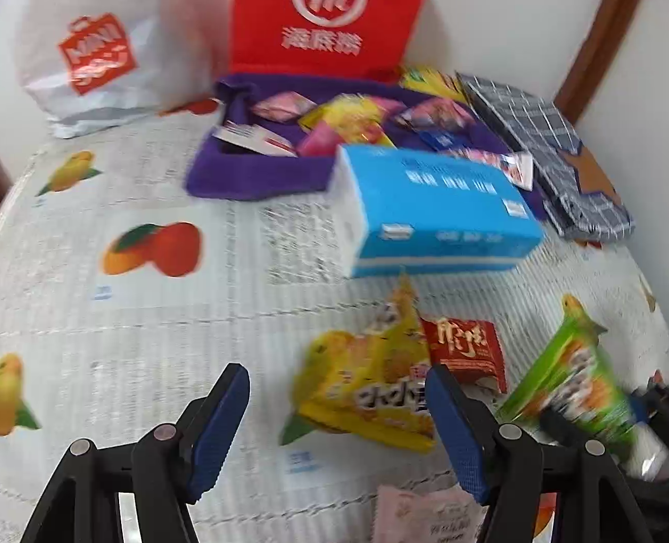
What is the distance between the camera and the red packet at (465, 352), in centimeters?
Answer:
17.4 centimeters
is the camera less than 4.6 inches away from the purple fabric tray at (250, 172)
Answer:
no
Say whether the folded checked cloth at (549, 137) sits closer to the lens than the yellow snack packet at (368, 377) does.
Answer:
no
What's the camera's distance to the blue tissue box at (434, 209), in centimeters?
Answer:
19.2 centimeters
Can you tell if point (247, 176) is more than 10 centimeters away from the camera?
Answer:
yes
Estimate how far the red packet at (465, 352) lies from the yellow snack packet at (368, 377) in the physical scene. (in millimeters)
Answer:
69 millimeters
